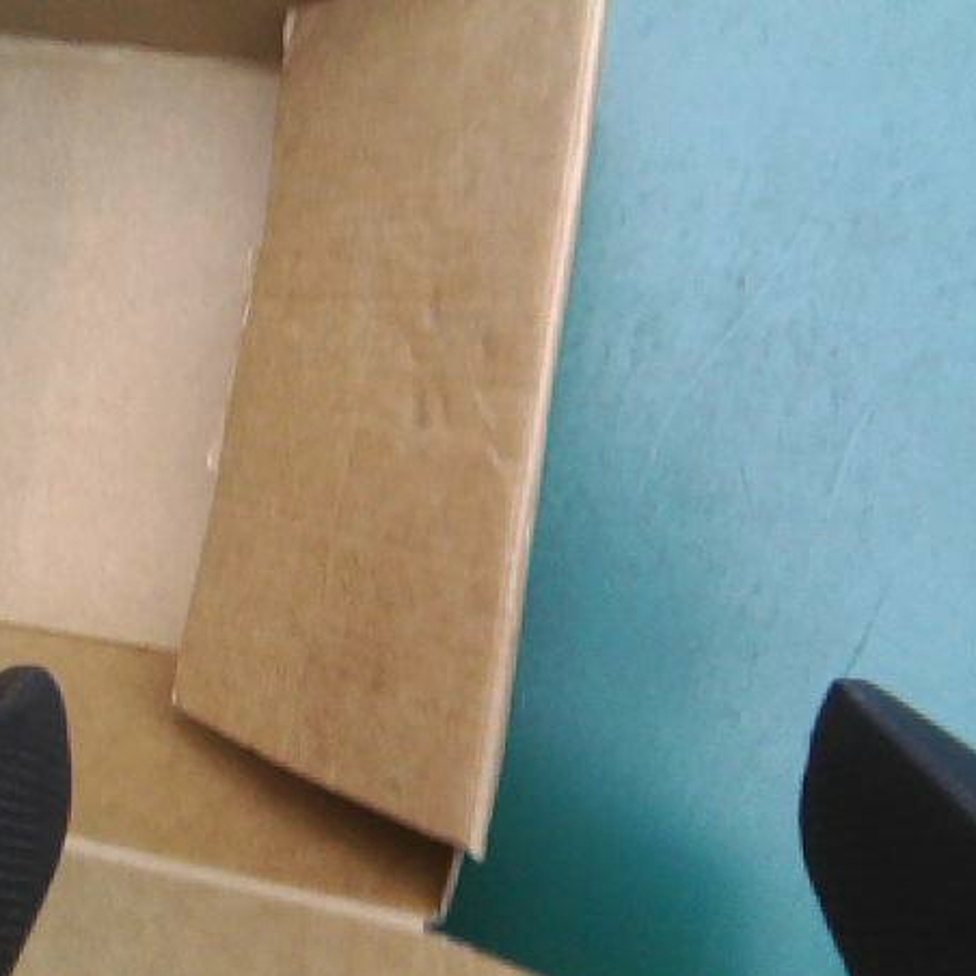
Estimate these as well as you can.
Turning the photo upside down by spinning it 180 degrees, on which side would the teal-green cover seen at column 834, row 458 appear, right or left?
left
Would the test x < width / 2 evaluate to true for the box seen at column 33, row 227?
yes
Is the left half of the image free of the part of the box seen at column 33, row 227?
no
